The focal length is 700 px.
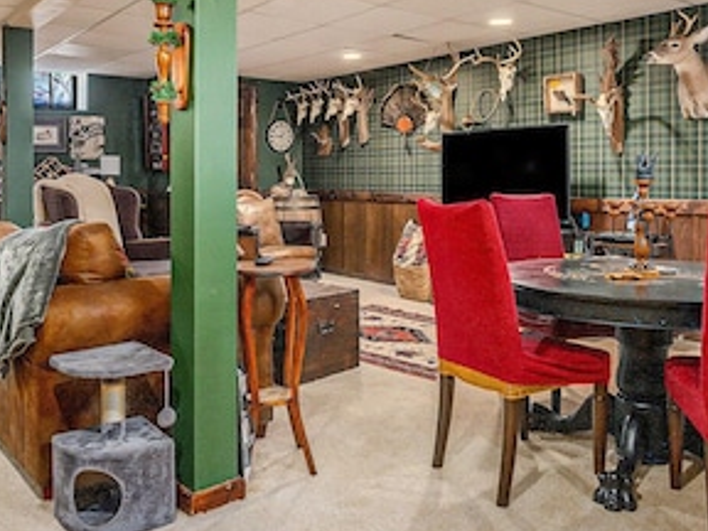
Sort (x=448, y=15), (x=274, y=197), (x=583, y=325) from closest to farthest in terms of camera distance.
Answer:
(x=583, y=325), (x=448, y=15), (x=274, y=197)

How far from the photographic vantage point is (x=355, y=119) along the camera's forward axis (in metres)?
8.31

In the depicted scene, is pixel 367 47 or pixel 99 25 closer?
pixel 99 25

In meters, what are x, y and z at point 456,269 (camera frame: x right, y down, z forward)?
(0.40, 0.00, 2.73)

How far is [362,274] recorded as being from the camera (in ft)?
26.9

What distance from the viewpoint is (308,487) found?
279 centimetres

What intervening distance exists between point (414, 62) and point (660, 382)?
5180 millimetres

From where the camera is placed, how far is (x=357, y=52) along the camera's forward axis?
684 cm

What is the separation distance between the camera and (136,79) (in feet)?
27.8

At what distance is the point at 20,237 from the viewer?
2763 mm

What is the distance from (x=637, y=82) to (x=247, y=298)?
13.4ft

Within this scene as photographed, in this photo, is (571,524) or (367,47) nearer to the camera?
(571,524)

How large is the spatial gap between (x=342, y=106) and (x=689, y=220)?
4.35m

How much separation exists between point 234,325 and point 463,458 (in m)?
1.14

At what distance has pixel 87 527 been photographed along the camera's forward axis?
2457mm

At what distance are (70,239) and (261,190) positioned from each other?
20.2 feet

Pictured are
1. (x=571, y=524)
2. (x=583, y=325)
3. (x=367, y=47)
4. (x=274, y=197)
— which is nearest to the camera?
(x=571, y=524)

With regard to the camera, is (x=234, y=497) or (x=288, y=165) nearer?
(x=234, y=497)

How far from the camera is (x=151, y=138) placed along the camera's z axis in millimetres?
8432

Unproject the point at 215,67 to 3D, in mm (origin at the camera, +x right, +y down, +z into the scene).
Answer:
(-514, -741, 2523)

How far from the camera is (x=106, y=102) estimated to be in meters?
8.36

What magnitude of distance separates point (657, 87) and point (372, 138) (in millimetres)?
3496

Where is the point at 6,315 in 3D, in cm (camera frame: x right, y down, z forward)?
(-128, 17, 265)
